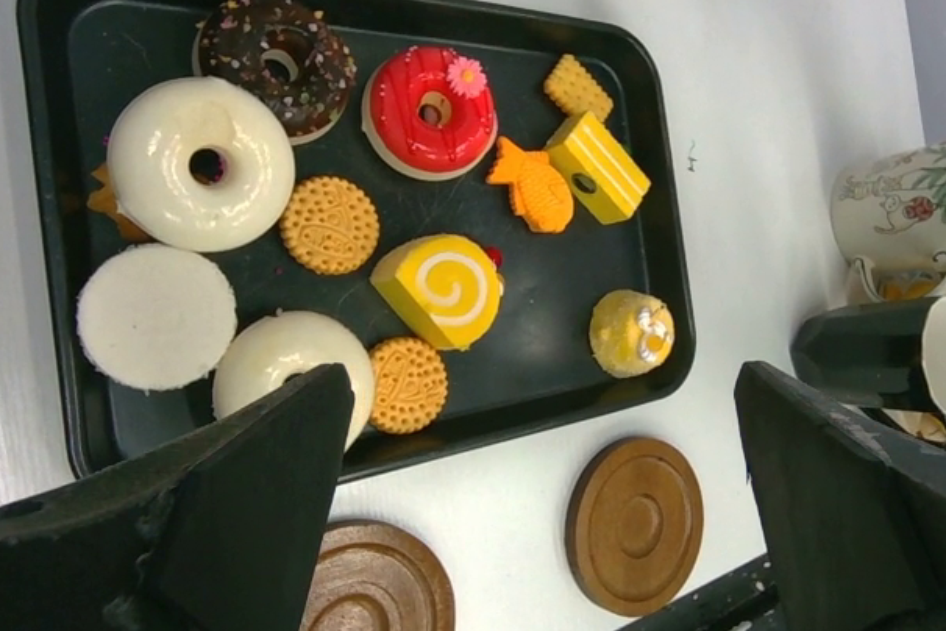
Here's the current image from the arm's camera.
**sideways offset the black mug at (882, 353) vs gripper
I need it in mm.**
right by 237

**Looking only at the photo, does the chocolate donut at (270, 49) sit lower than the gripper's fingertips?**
no

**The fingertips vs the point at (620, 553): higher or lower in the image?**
higher

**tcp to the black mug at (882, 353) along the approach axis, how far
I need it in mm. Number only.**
184

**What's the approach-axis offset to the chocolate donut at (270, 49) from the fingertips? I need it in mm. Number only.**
206

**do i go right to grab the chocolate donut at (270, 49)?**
no

